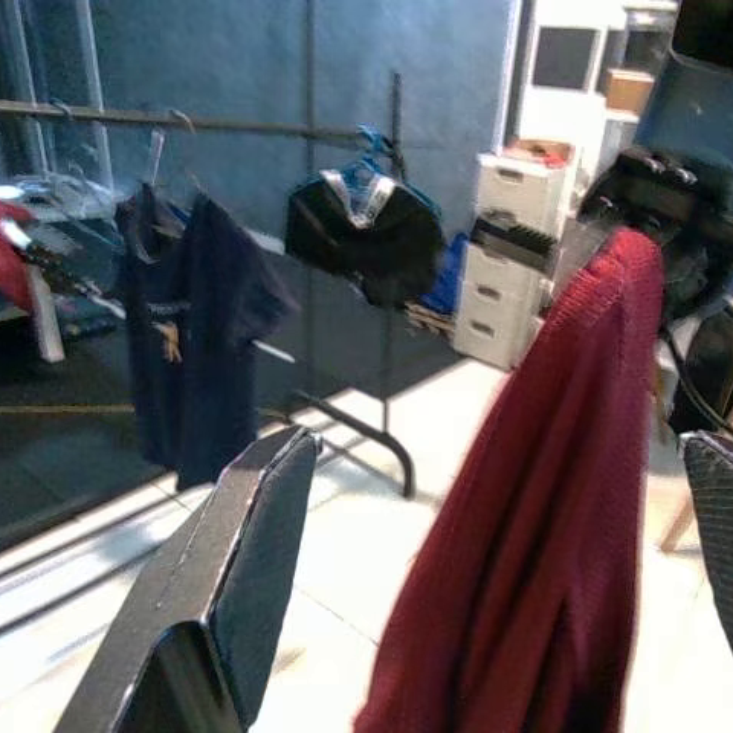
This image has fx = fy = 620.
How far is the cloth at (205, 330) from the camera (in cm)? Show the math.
Actual size: about 24.2 cm
Opposite edges: (129, 341), (279, 321)
Apparent size = sqrt((279 - 129)^2 + (341 - 321)^2) = 151 px
Distance = focal length * actual size / apparent size = 620 * 24.2 / 151 = 99.4 cm
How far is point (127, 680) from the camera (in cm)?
6.1
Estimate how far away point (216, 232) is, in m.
0.89
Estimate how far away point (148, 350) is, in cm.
96.2
